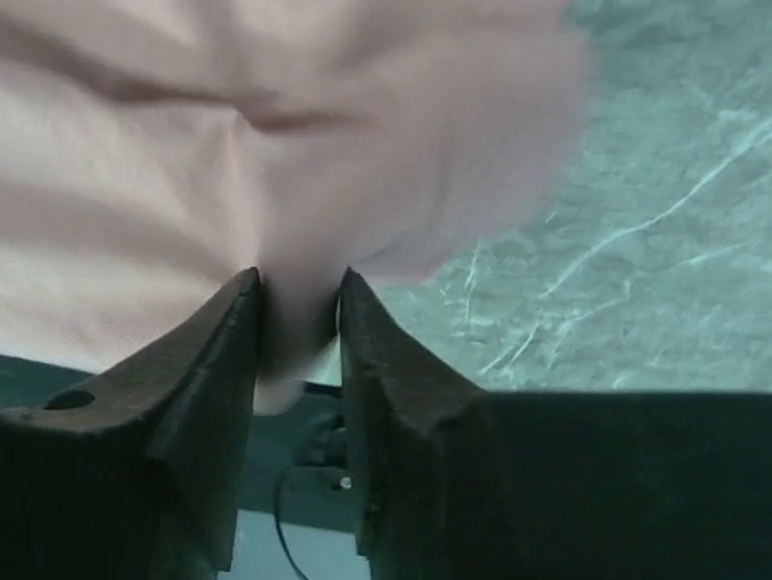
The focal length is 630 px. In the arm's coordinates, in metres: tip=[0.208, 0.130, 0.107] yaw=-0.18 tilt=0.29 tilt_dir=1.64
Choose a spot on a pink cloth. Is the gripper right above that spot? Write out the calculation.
Pink cloth: at (117, 65)
Where the gripper would land: (300, 272)
Offset right in the image ≈ -0.074 m
Offset up in the image ≈ 0.017 m
Image right, in the arm's axes = (cos(yaw), sin(yaw)) = (cos(-0.18), sin(-0.18)) = (0.984, -0.179)
Image up, in the arm's axes = (-sin(yaw), cos(yaw)) = (0.179, 0.984)
Move = offset right · image right + offset up · image up = -0.074 · (0.984, -0.179) + 0.017 · (0.179, 0.984) = (-0.070, 0.030) m
Goal = tip + move = (0.208, 0.130) + (-0.070, 0.030) = (0.138, 0.160) m
Distance to move = √((-0.070)² + 0.030²) = 0.076 m
Lined up (within 0.02 m)? 0.076 ≥ 0.02, so no
